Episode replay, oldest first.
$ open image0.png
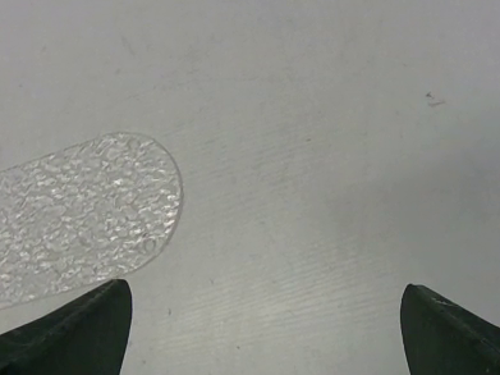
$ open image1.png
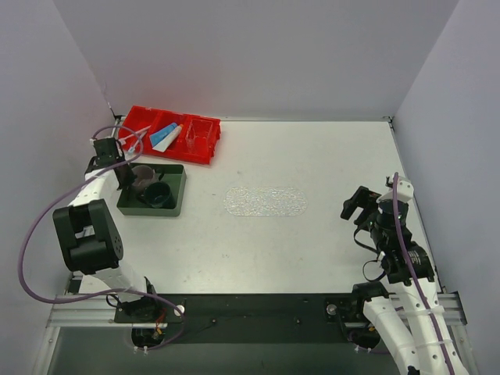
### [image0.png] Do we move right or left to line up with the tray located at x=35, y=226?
Left!

